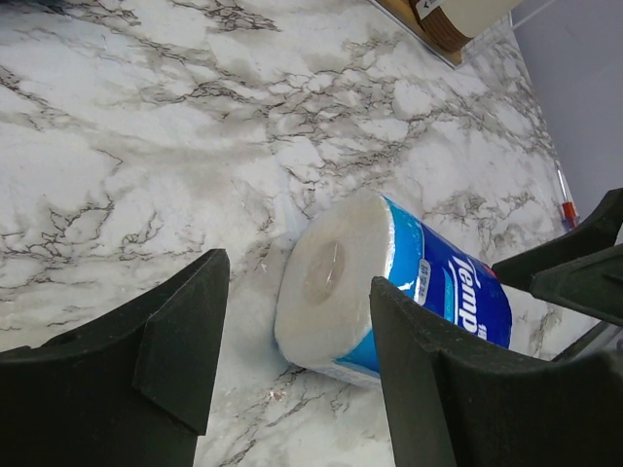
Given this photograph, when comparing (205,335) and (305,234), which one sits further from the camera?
(305,234)

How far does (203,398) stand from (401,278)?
0.355ft

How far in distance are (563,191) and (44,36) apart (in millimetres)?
702

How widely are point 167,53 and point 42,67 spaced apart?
0.08 m

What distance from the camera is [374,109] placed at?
38.1 cm

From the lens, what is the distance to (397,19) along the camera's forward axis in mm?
448

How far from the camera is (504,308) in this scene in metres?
0.23

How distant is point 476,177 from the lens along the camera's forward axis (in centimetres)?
46.6

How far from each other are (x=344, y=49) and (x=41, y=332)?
34.5 cm

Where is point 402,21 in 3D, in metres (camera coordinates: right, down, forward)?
(0.106, -0.258, 0.451)

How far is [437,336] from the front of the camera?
0.09m

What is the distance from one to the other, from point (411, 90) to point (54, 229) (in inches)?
14.84

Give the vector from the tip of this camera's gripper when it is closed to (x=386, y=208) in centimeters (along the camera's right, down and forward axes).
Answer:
(4.5, -3.4, 5.4)

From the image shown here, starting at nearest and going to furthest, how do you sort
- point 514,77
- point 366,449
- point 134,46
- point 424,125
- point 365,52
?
point 134,46
point 366,449
point 365,52
point 424,125
point 514,77

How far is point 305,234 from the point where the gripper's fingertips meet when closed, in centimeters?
11.1

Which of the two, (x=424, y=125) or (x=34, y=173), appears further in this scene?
(x=424, y=125)

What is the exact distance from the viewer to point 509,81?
618 millimetres

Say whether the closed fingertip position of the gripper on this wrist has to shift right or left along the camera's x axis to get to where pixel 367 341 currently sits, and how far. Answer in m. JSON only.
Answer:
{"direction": "right", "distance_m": 0.031}

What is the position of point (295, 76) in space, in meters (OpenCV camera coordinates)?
(-0.016, -0.139, 0.327)

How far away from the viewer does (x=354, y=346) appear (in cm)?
17.9

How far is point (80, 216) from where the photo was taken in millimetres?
203

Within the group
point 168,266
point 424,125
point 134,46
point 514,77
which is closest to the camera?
point 168,266

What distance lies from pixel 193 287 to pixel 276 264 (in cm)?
15.6

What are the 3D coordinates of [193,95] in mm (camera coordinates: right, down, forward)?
(-84, -99, 263)

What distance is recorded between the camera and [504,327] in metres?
0.23

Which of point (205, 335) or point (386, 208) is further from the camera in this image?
point (386, 208)

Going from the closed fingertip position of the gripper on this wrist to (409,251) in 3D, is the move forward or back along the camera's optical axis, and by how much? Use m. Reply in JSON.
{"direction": "forward", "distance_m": 0.044}
